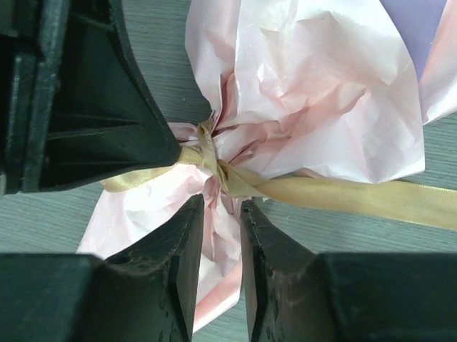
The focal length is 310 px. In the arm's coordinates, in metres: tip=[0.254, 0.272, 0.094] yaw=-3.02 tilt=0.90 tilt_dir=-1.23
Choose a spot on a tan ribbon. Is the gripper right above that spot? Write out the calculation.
Tan ribbon: at (395, 199)
Going straight down, the gripper lands at: (233, 201)
Offset right in the picture ≈ 0.097 m
Offset up in the picture ≈ -0.002 m
Picture right, in the arm's axes = (cos(yaw), sin(yaw)) = (cos(-3.02), sin(-3.02)) = (-0.993, -0.121)
Picture up, in the arm's axes = (-sin(yaw), cos(yaw)) = (0.121, -0.993)
Move = offset right * picture right + offset up * picture up = 0.097 * (-0.993, -0.121) + (-0.002) * (0.121, -0.993) = (-0.097, -0.010) m
Goal = tip + move = (0.254, 0.272) + (-0.097, -0.010) = (0.157, 0.262) m
Distance to move = sqrt((-0.097)^2 + (-0.010)^2) = 0.098 m
Lined up (within 0.02 m)? 0.098 >= 0.02, so no
